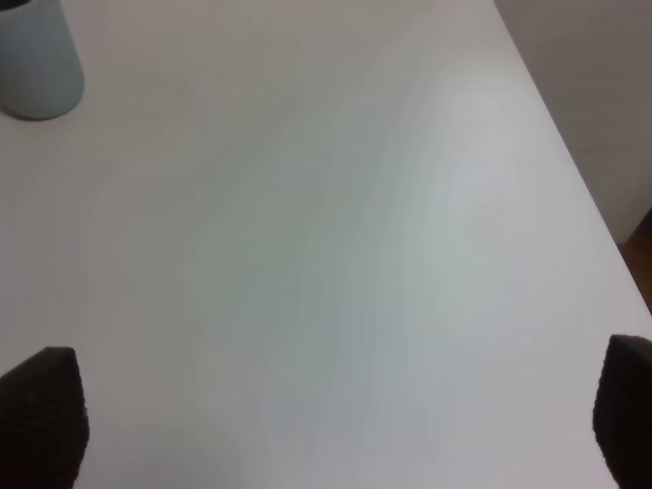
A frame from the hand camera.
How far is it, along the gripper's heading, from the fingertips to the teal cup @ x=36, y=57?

Along the gripper's pointing direction, the teal cup @ x=36, y=57 lies ahead of the fingertips by 30.9cm.

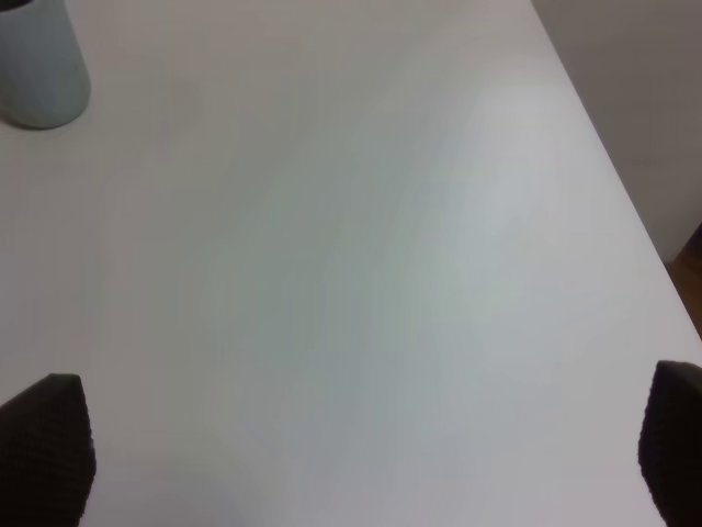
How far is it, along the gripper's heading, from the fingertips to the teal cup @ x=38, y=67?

Along the gripper's pointing direction, the teal cup @ x=38, y=67 lies ahead of the fingertips by 31.1cm.

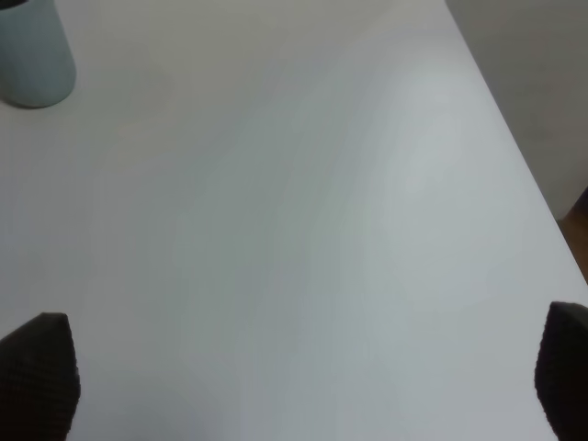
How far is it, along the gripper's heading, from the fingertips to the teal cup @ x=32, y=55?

Along the gripper's pointing direction, the teal cup @ x=32, y=55 lies ahead of the fingertips by 31.0cm.

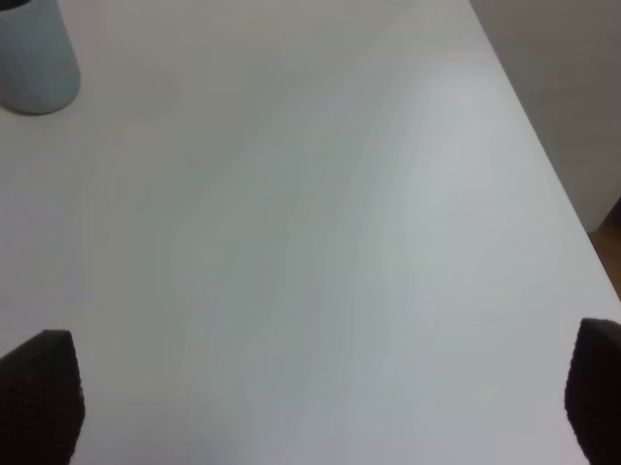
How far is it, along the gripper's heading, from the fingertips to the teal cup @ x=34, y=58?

Along the gripper's pointing direction, the teal cup @ x=34, y=58 lies ahead of the fingertips by 31.0cm.

